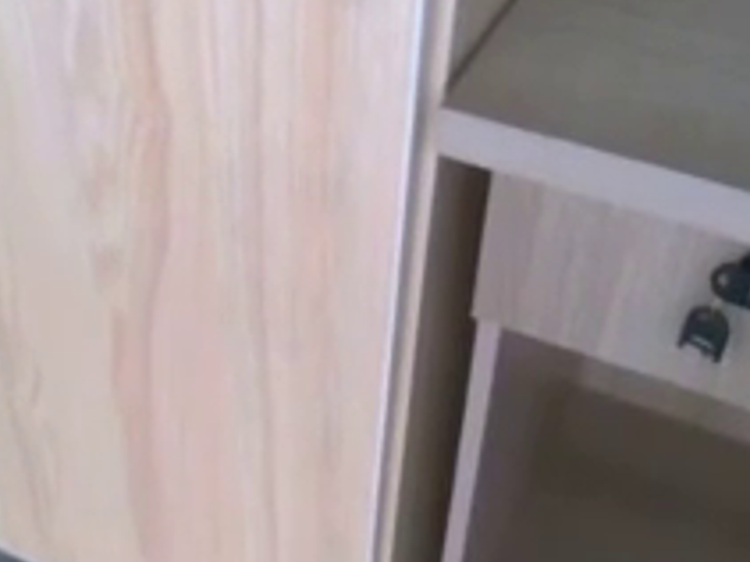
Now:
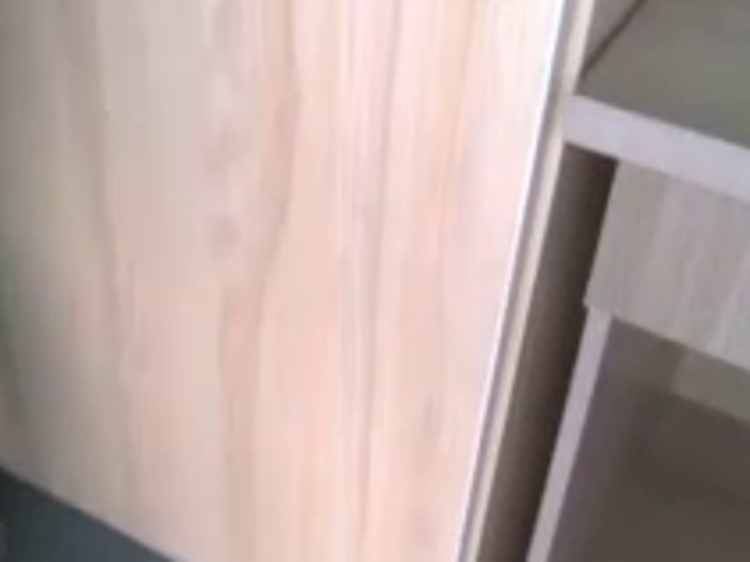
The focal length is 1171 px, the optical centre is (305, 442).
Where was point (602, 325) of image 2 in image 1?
[492, 337]
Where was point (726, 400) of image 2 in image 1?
[632, 391]
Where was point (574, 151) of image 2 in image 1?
[447, 164]
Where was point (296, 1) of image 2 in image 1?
[156, 26]
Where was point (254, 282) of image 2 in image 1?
[141, 311]
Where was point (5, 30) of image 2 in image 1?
out of view
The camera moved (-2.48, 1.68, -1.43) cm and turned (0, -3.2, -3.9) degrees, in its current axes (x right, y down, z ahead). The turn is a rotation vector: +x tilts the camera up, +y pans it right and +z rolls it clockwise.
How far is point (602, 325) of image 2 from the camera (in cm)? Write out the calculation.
Same point in image 1: (492, 337)
Lens distortion: small
Without the rotation = (492, 337) rotated by (0, 3.2, 3.9) degrees = (567, 351)
Shift in x = 567 - 602 = -35 px
Pixels from centre = 567 - 305 = 262 px
Depth = (focal length × move right - pixels from centre × move ahead) / shift = (1171 × (-2.48) - 262 × (-1.43)) / (-35) = (-2904.08 - (-374.66)) / (-35) = -2529.42 / (-35) = 72.3 cm
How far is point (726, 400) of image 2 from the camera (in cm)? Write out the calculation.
Same point in image 1: (632, 391)
Lens distortion: small
Without the rotation = (632, 391) rotated by (0, 3.2, 3.9) degrees = (706, 415)
Shift in x = 706 - 726 = -20 px
Pixels from centre = 706 - 305 = 401 px
Depth = (focal length × move right - pixels from centre × move ahead) / shift = (1171 × (-2.48) - 401 × (-1.43)) / (-20) = (-2904.08 - (-573.43)) / (-20) = -2330.65 / (-20) = 116.5 cm
